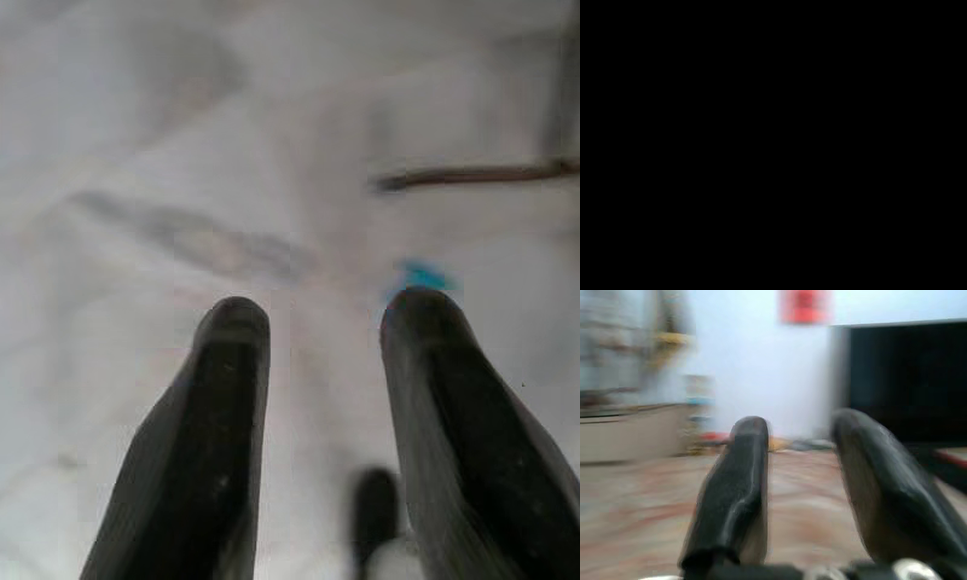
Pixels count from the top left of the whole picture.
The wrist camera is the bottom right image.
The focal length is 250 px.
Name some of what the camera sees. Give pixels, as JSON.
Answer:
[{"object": "red sign", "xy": [805, 305]}]

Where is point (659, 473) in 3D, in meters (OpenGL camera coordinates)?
(-0.394, -0.143, -0.836)

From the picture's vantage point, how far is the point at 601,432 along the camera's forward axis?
0.884 meters

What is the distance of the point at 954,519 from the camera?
0.207 ft

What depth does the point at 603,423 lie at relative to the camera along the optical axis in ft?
2.882

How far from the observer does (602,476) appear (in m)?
0.914

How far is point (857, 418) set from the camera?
0.083 m

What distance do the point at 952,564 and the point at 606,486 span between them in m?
0.944

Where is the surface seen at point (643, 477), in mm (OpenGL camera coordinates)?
(-442, -155, -819)

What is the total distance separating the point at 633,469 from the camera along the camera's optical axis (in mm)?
856

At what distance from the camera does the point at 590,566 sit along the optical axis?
0.369 m

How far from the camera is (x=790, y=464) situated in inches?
32.35
